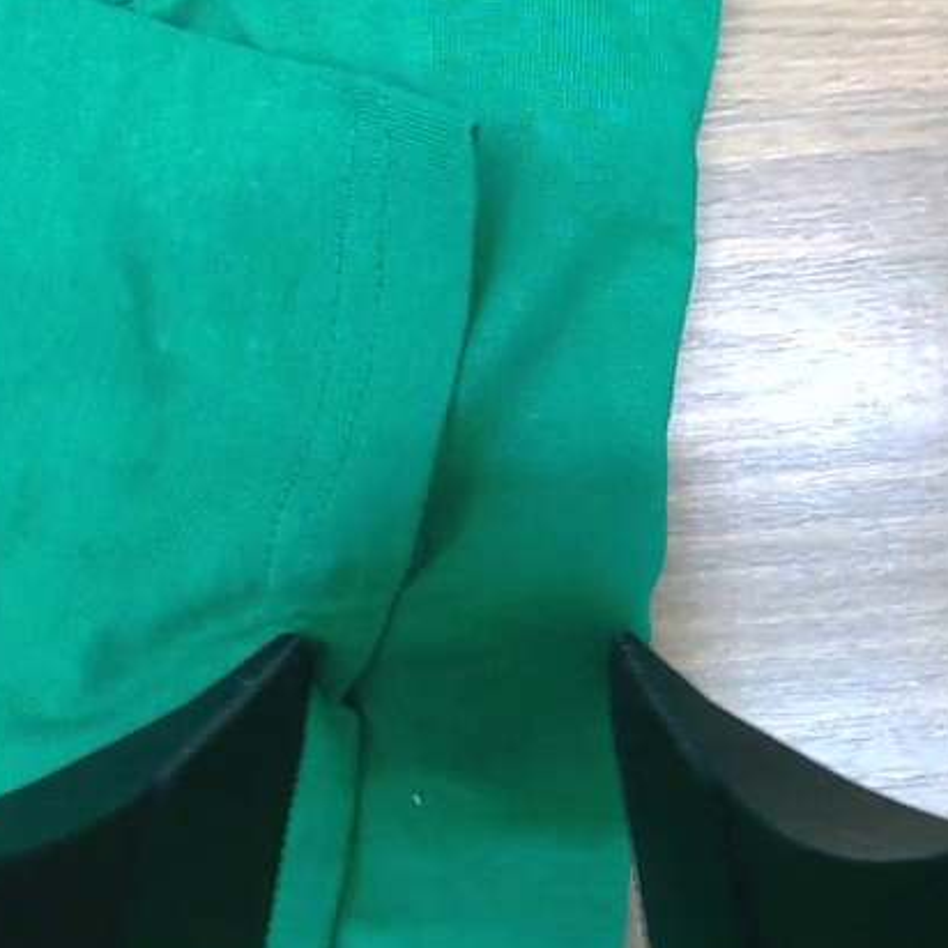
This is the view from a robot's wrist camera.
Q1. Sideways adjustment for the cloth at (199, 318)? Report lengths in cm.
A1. Around 4 cm to the left.

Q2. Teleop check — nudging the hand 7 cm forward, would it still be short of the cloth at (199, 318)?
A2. No.

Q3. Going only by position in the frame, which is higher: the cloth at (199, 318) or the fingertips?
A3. The cloth at (199, 318) is higher in the frame.

